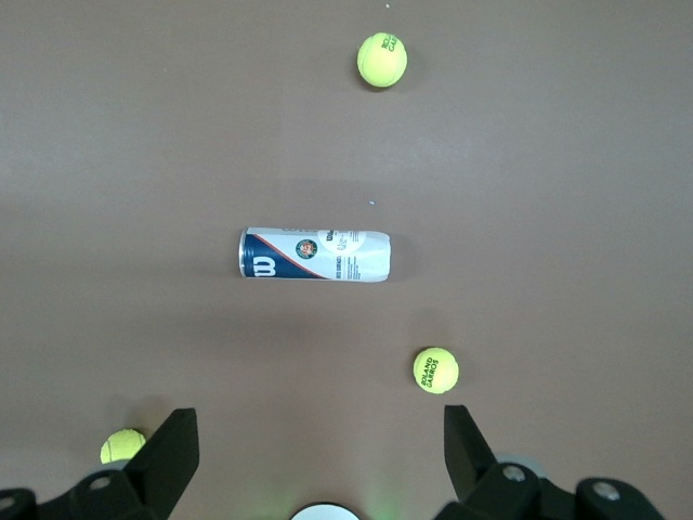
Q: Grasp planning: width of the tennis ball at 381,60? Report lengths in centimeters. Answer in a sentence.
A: Measured across, the tennis ball at 381,60 comes to 6.6 cm.
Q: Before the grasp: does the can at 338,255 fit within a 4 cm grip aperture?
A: nope
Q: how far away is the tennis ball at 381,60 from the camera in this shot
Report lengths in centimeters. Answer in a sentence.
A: Relative to the camera, the tennis ball at 381,60 sits at a depth of 55.7 cm.
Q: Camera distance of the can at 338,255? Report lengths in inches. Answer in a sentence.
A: The can at 338,255 lies at roughly 23.0 in from the camera.
